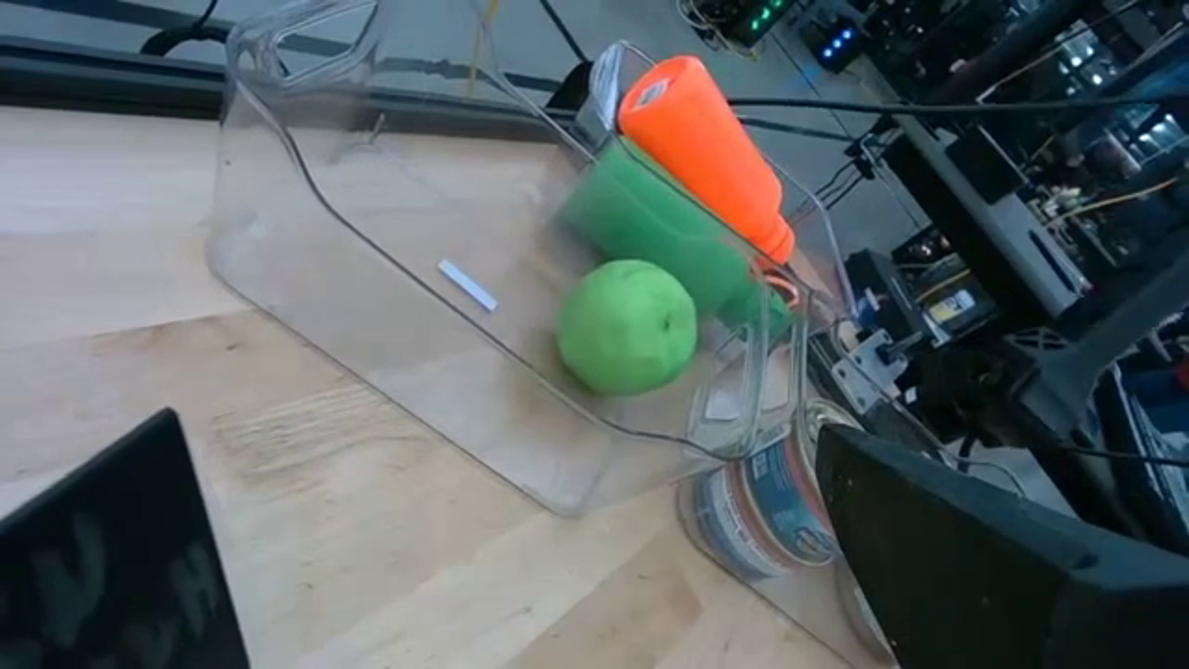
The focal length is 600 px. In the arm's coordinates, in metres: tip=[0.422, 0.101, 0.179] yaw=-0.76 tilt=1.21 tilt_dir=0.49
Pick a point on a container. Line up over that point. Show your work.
Container: at (372, 279)
Spot straight below the gripper: (307, 658)
Gap right in the picture ≈ -0.034 m (as if seen from straight overhead; perspective puts the point's pixel right of the landing spot)
Gap up in the picture ≈ 0.133 m
Picture right, in the arm's axes = (cos(yaw), sin(yaw)) = (cos(-0.76), sin(-0.76)) = (0.725, -0.689)
Picture up, in the arm's axes = (-sin(yaw), cos(yaw)) = (0.689, 0.725)
Move = gap right * picture right + gap up * picture up = -0.034 * (0.725, -0.689) + 0.133 * (0.689, 0.725) = (0.067, 0.120) m
New position = tip + move = (0.422, 0.101) + (0.067, 0.120) = (0.489, 0.221) m
Distance to move = sqrt(0.067^2 + 0.120^2) = 0.137 m
Lined up before moving (within 0.02 m)? 0.137 >= 0.02, so no
